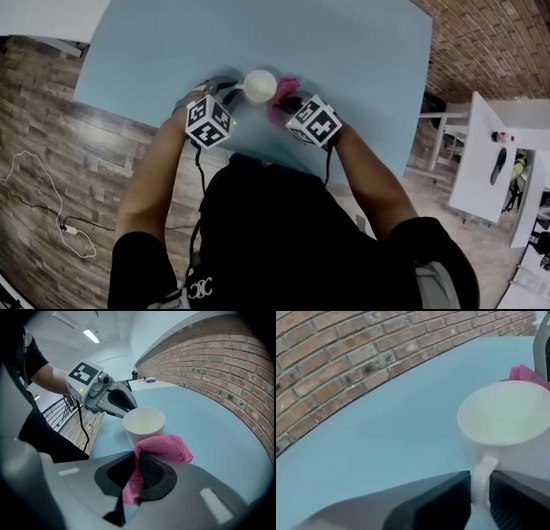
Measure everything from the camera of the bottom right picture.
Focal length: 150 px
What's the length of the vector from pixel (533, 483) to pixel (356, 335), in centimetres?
They're about 66.5 cm apart.
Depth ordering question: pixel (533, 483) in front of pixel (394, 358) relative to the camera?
yes
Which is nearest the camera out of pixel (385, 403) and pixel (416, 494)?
Pixel (416, 494) is closer to the camera.
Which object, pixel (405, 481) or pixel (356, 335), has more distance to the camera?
That would be pixel (356, 335).
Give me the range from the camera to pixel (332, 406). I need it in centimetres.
Approximately 61.6 cm.
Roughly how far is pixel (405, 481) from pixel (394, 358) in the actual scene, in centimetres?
approx 54.2 cm
